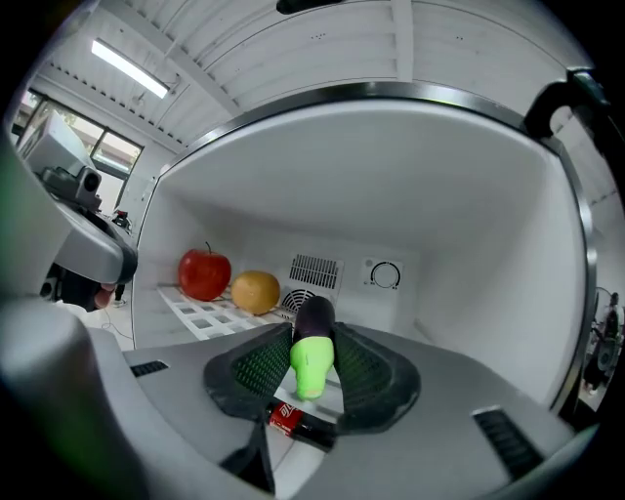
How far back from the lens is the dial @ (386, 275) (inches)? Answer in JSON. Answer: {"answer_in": 8.3}
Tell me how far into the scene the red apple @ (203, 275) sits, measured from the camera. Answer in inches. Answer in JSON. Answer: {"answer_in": 6.6}
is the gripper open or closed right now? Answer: it's partly closed, with its fingers around a dark purple and green object.
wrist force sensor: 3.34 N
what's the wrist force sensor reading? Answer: 3.34 N
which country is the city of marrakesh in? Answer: morocco
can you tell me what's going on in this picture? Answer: a robot gripper is holding a dark purple and bright green object in front of an open white fridge compartment with some fruit on a rack inside.
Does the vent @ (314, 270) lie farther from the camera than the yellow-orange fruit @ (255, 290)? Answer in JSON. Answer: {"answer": true}
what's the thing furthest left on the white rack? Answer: a red apple
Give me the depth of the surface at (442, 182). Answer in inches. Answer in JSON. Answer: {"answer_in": 2.4}
